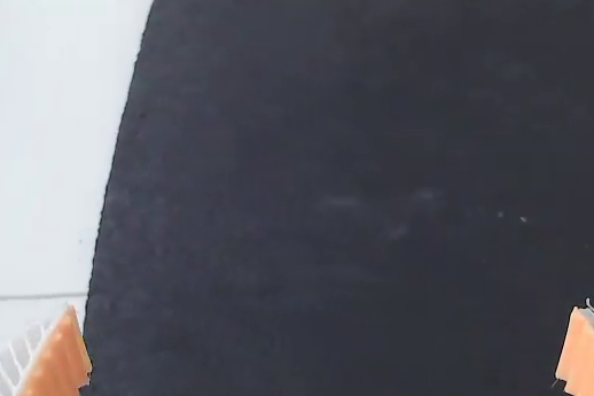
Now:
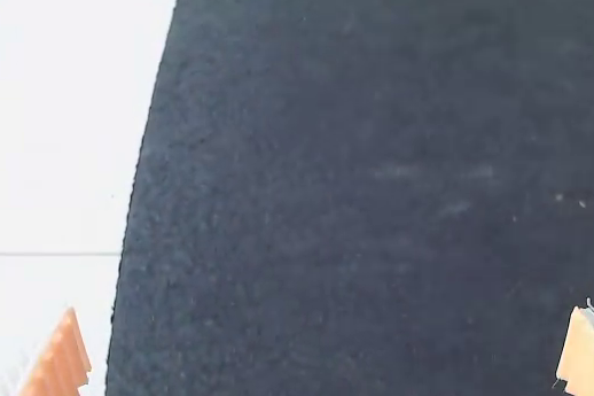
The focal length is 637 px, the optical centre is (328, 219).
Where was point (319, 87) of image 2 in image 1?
[267, 129]
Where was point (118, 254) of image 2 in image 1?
[85, 294]
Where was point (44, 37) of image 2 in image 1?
[17, 96]
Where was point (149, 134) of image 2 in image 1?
[112, 183]
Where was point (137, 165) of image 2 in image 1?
[101, 212]
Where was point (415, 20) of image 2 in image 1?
[359, 57]
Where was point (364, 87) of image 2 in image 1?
[309, 125]
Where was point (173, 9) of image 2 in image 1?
[133, 64]
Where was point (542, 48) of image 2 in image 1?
[485, 73]
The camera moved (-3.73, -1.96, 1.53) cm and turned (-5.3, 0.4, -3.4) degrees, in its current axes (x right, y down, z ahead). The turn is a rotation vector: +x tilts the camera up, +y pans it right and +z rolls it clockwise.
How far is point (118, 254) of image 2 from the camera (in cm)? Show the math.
Match in image 1: (85, 294)
Lens distortion: too large to triangulate
Depth by eye ~ 41.9 cm
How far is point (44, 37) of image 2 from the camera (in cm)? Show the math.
Match in image 1: (17, 96)
Lens distortion: too large to triangulate
Depth by eye ~ 52.7 cm
